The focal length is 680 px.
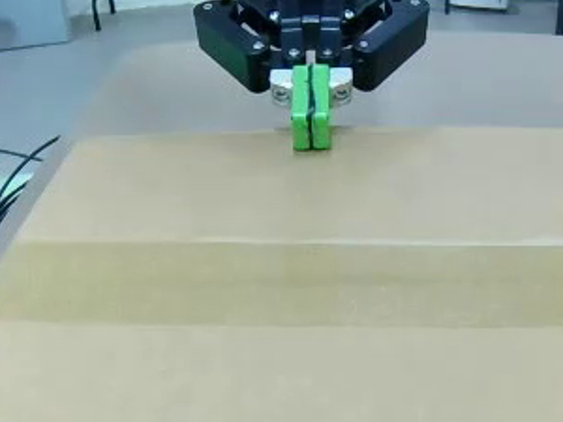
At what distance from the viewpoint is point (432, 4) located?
3748 mm

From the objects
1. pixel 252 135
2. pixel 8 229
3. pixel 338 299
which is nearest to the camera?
pixel 338 299

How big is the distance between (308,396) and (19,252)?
5.54 inches

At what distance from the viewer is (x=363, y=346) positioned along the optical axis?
0.669 feet

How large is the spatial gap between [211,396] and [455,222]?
0.12 meters

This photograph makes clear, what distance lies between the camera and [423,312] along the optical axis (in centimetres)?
21.4

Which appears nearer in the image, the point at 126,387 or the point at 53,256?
the point at 126,387

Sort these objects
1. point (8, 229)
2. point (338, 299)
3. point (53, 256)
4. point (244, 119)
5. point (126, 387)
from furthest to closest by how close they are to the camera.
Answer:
point (244, 119) > point (8, 229) > point (53, 256) > point (338, 299) > point (126, 387)

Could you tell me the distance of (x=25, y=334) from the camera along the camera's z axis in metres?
0.22

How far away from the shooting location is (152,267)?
246mm

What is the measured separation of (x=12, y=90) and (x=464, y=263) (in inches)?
128.77

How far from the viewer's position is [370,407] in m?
0.18

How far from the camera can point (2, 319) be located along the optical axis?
0.741 ft

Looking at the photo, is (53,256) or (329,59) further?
(329,59)

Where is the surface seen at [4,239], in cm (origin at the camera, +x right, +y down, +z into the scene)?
(-20.2, 1.6, 46.7)

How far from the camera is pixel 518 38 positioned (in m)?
0.75

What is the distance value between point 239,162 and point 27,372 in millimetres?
143

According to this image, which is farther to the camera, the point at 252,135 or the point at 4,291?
the point at 252,135

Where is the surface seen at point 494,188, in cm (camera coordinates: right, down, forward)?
(8.9, -1.1, 27.7)

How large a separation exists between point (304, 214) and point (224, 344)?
0.08m

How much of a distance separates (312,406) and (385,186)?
12.2 centimetres

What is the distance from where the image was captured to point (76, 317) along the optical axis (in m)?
0.23

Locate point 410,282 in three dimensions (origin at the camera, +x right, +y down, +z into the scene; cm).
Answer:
(4.4, 2.4, 22.8)
